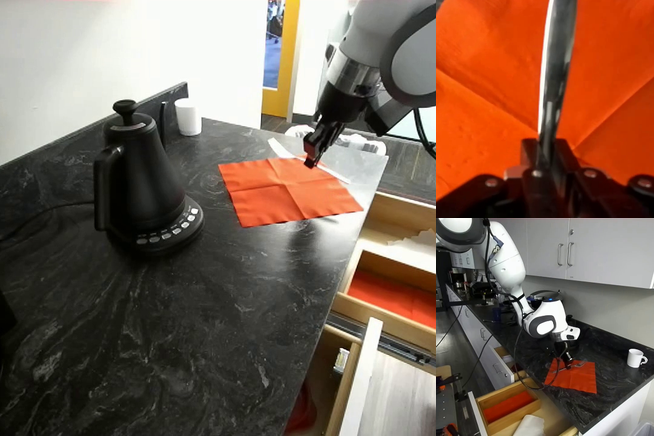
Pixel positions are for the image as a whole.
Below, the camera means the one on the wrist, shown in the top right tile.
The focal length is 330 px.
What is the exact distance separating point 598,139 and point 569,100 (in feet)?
0.13

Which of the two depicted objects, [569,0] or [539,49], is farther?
[539,49]

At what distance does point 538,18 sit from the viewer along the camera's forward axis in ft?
0.62

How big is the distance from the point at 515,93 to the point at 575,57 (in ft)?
0.14

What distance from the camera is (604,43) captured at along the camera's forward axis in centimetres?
20.4

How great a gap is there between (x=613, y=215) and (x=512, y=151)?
0.476 ft

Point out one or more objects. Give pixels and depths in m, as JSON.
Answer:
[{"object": "thin silvery fork", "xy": [559, 37], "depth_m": 0.142}]

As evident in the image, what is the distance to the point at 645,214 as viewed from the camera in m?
0.10

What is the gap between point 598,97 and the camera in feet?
0.73

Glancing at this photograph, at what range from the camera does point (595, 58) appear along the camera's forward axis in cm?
20.8

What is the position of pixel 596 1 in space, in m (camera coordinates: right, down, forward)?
(0.027, -0.058, 0.189)

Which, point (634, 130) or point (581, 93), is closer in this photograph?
point (581, 93)

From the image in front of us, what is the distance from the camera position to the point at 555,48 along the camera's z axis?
14.4cm

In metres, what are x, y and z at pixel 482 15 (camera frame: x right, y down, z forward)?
(-0.035, -0.053, 0.184)

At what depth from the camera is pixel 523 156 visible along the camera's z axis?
0.16m

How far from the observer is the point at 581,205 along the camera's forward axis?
5.01 inches

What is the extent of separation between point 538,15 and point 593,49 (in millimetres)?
39

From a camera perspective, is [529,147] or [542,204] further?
[529,147]
